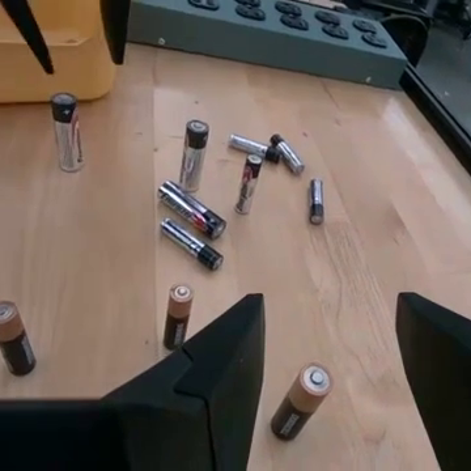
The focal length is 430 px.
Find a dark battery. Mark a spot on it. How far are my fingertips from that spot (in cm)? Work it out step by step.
Where the fingertips would meet: pixel (330, 309), depth ≈ 10.9 cm
Dark battery: pixel (181, 202), depth ≈ 27.0 cm
Ahead = object depth - fingertip depth = 27.0 - 10.9 = 16.1 cm
Right of the fingertips ≈ -7.9 cm
Down from the fingertips ≈ -4.1 cm
Straight-line distance = √(ahead² + right² + down²) = √(16.1² + (-7.9)² + (-4.1)²) = 18.4 cm
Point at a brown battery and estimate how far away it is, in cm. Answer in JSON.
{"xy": [178, 309], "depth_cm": 18.6}
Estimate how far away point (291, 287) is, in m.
0.26
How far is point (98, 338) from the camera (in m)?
0.20
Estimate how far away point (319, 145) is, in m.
0.38
